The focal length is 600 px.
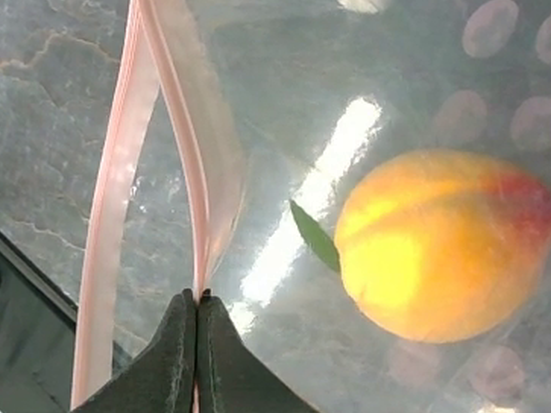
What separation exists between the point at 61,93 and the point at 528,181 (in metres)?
0.336

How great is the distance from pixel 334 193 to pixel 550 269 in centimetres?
12.3

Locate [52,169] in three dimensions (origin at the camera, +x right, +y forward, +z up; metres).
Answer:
(-0.179, 0.462, 0.030)

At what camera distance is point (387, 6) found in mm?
356

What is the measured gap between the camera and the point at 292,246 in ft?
1.250

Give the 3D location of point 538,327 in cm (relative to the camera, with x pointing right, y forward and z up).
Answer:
(13.8, 32.8, -6.4)

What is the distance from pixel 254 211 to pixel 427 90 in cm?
12.8

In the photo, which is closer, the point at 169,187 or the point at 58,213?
the point at 169,187

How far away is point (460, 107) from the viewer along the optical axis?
0.341 m

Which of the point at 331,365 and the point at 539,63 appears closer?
the point at 539,63

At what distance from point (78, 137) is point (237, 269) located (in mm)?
169

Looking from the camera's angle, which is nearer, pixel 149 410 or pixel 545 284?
pixel 149 410

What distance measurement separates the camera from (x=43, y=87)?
46.3 centimetres

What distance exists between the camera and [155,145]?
1.378 feet

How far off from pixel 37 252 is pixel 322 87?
270 mm

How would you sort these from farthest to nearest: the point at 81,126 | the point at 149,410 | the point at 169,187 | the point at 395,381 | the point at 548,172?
1. the point at 81,126
2. the point at 169,187
3. the point at 395,381
4. the point at 548,172
5. the point at 149,410

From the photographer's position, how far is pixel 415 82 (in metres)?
0.351

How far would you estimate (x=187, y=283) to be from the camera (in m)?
0.415

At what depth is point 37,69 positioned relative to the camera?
46.6 cm

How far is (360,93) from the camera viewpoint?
0.364 metres

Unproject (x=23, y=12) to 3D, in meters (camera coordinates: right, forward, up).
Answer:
(-0.206, 0.470, 0.159)

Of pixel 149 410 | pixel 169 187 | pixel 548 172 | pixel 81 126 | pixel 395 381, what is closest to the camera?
pixel 149 410

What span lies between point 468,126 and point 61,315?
1.087ft
